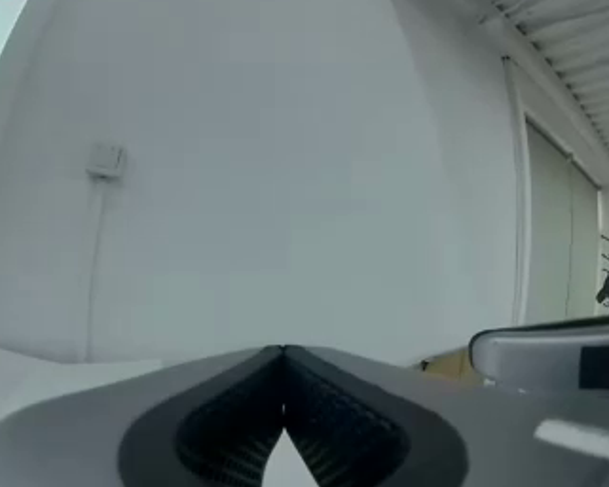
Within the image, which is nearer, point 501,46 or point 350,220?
point 350,220

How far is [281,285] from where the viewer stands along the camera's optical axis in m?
0.792

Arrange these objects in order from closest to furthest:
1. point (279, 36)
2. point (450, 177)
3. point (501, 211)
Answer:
point (279, 36), point (450, 177), point (501, 211)

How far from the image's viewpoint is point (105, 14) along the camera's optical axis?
1.742 feet

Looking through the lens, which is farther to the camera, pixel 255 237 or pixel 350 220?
pixel 350 220

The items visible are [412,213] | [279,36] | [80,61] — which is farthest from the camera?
[412,213]

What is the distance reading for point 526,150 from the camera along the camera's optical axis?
146.7 cm

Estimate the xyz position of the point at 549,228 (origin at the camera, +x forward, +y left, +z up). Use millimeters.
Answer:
(2010, -2050, 74)

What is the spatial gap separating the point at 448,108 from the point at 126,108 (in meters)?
1.261

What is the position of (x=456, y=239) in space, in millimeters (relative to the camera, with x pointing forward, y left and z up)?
(1138, -639, 6)

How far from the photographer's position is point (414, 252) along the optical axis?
1.018 metres

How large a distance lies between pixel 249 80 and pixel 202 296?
0.616 m

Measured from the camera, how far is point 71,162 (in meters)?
0.546

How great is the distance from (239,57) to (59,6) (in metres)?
0.560

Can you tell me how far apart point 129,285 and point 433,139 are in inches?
46.35

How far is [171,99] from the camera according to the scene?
641mm

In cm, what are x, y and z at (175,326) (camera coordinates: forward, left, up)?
(67.4, 32.1, -21.6)

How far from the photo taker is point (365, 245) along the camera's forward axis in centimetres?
91.5

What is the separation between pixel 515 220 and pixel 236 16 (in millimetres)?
1682

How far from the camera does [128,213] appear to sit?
617mm

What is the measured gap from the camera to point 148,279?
645 millimetres

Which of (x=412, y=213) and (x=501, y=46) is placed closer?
(x=412, y=213)

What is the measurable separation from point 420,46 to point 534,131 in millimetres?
1666
